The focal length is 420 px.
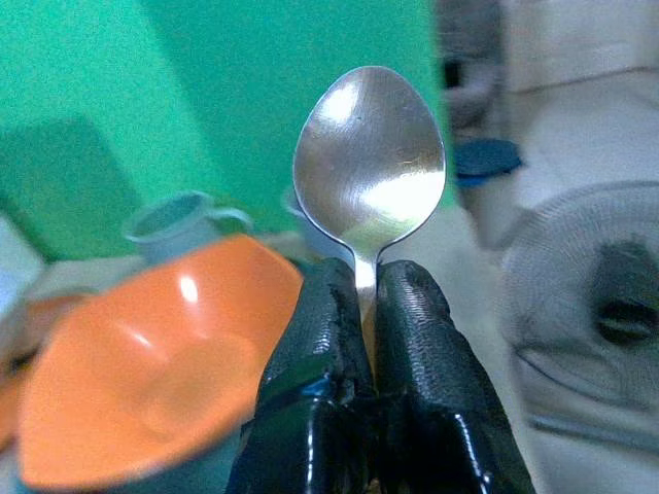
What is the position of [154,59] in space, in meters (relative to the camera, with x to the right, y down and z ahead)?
(-0.155, -0.163, 0.370)

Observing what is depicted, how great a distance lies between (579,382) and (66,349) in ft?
2.89

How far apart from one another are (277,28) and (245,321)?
0.23m

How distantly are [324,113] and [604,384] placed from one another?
0.92 m

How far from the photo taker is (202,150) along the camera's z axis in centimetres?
41.3

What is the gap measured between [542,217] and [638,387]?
38.6 cm

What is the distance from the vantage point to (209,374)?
303mm

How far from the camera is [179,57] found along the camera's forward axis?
364 millimetres

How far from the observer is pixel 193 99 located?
0.38 m

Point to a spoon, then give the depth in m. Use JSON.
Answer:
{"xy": [369, 166], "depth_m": 0.119}

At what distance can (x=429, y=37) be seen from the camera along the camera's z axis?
1.018ft

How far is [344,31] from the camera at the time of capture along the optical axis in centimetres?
32.1

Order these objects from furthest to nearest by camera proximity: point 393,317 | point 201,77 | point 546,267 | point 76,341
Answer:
point 546,267, point 201,77, point 76,341, point 393,317

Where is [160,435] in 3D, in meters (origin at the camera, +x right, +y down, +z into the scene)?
(-0.109, 0.124, 0.269)

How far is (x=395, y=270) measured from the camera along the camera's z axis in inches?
3.77

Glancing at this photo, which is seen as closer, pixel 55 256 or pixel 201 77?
pixel 201 77

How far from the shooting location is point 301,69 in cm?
34.7

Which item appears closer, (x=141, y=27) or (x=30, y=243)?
(x=141, y=27)
